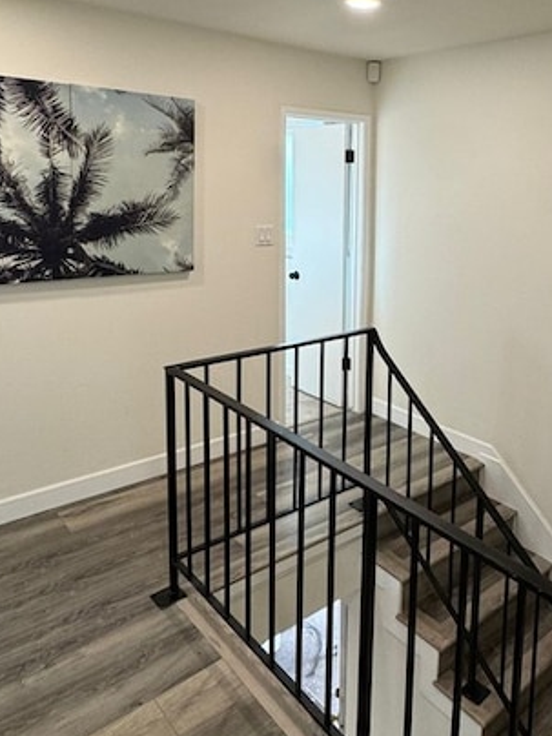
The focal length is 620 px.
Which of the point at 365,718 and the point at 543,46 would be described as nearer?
the point at 365,718

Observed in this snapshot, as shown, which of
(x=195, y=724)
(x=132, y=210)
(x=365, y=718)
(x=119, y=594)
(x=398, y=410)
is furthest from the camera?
(x=398, y=410)

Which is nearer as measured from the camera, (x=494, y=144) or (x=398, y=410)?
(x=494, y=144)

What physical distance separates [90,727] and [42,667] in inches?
14.3

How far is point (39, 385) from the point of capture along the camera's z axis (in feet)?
11.1

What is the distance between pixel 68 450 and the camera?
353 centimetres

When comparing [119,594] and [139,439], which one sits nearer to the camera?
[119,594]

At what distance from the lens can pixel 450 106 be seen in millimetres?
3520

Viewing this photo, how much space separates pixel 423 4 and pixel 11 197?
83.2 inches

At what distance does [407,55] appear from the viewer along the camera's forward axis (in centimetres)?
368

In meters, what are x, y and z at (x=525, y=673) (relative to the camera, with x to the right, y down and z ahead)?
(1.26, 1.47, 3.14)

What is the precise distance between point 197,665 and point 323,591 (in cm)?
112

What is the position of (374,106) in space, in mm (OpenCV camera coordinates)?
(700, -1856, 4040)

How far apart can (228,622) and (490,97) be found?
2.96 metres

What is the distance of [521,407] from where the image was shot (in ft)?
11.5

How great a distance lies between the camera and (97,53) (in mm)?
3087

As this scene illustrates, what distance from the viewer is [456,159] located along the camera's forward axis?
357 cm

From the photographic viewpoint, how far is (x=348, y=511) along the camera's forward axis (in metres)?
3.40

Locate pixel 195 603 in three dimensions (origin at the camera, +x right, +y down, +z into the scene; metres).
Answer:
(-0.27, 0.88, 2.72)

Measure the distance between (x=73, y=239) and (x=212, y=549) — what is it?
64.5 inches

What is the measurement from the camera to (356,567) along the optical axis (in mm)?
3445

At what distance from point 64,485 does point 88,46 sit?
2.21 metres

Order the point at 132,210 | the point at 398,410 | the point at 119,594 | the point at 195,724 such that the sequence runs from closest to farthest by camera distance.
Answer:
the point at 195,724 < the point at 119,594 < the point at 132,210 < the point at 398,410
